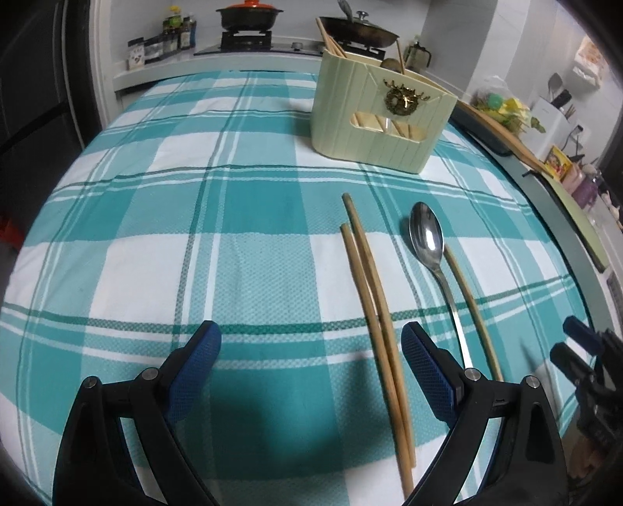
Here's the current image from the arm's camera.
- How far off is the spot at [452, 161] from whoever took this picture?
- 34.6 centimeters from the camera.
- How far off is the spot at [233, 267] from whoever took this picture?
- 16.4 centimeters from the camera.
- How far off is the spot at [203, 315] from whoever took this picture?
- 14.0 centimeters from the camera.
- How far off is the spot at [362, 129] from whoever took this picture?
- 23.6 centimeters from the camera.
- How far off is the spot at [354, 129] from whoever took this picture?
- 23.8 centimeters from the camera.
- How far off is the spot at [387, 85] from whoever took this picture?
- 18.9 centimeters from the camera.
